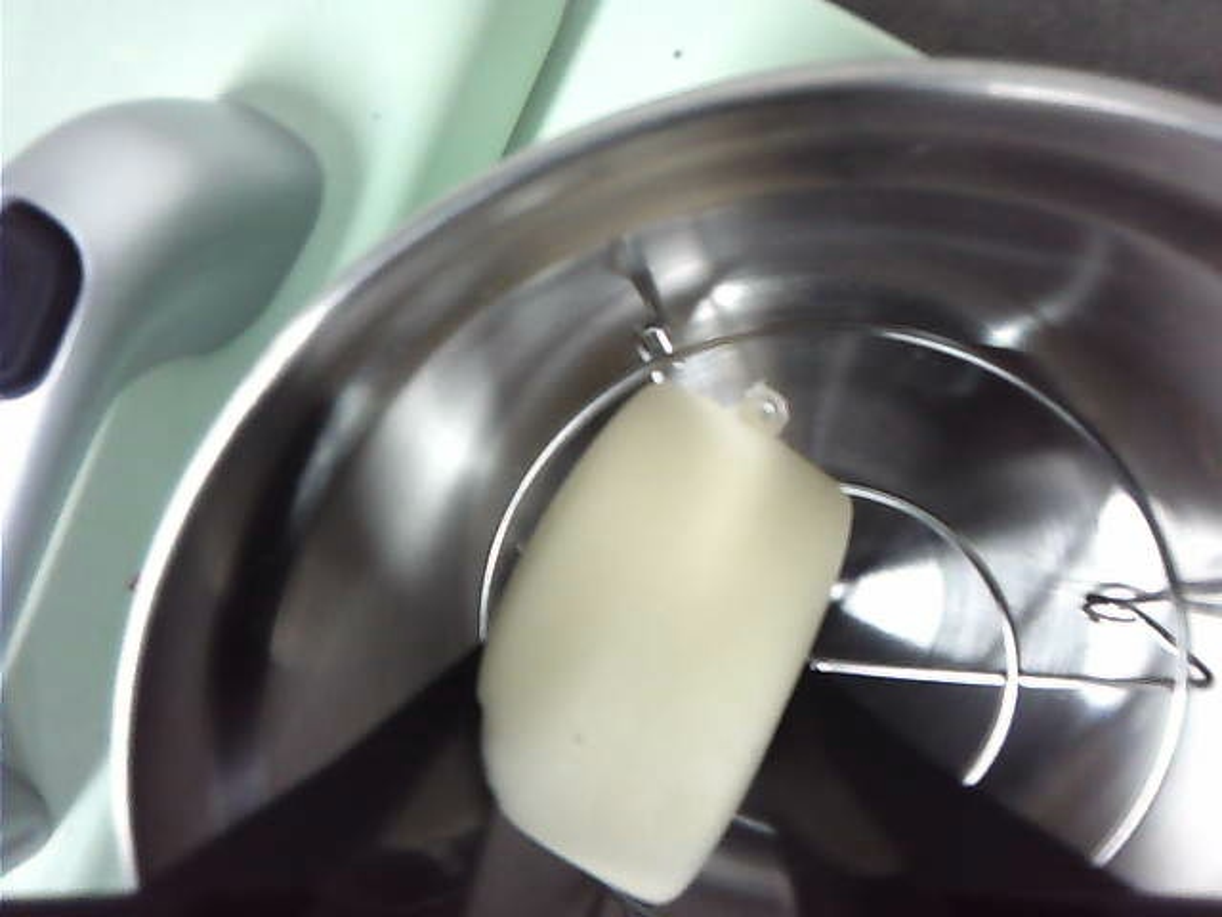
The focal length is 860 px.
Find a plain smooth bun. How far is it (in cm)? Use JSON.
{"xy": [659, 652], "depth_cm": 9.1}
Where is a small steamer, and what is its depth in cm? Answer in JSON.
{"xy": [365, 497], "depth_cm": 11.8}
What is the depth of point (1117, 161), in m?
0.08
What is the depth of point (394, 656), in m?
0.13
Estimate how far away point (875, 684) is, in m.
0.15
